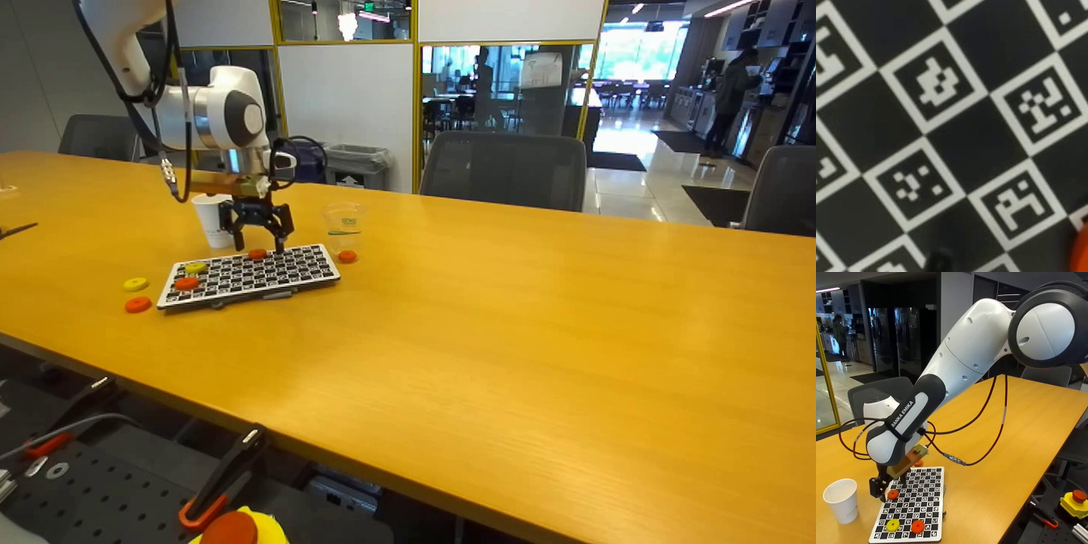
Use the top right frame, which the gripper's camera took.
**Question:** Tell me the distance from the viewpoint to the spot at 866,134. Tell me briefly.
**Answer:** Measured from the camera, the spot at 866,134 is 15.8 centimetres away.

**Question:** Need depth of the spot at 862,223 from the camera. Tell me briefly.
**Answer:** The depth of the spot at 862,223 is 16.5 centimetres.

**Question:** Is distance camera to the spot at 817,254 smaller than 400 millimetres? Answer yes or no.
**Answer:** Yes.

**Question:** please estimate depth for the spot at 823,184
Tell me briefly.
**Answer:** The depth of the spot at 823,184 is 16.2 centimetres.

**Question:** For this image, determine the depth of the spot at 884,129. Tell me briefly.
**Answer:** Seen from the camera, the spot at 884,129 lies at a depth of 15.8 centimetres.

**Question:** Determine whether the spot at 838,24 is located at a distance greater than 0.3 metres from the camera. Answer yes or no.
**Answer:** No.

